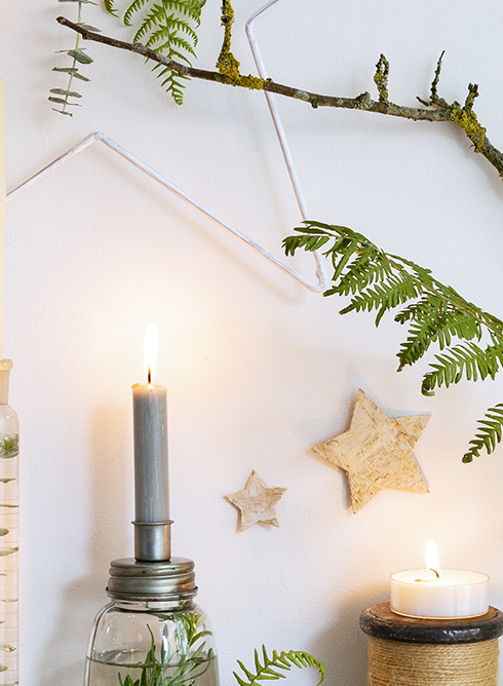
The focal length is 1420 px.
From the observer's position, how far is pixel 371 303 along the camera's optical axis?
892mm

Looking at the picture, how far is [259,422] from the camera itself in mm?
994

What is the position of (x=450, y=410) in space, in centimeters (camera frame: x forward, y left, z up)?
(99, -14, -5)

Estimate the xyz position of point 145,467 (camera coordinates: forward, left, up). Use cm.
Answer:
(93, 7, -8)

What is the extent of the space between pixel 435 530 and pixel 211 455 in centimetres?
16

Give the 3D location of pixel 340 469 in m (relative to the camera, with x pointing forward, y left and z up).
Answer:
(0.99, -0.06, -0.09)

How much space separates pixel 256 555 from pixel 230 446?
0.25 ft

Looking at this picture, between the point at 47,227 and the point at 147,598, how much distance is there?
26 cm

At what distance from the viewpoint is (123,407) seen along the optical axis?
992 mm

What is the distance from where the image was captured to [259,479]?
3.25 ft

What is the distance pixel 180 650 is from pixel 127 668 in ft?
0.12

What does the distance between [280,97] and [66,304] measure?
8.2 inches

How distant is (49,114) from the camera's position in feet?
3.23

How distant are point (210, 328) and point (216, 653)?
0.72 feet

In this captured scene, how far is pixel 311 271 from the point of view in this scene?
99cm

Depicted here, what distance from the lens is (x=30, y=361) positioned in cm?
99

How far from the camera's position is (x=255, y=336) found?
993 mm

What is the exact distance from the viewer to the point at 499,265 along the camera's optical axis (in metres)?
0.99
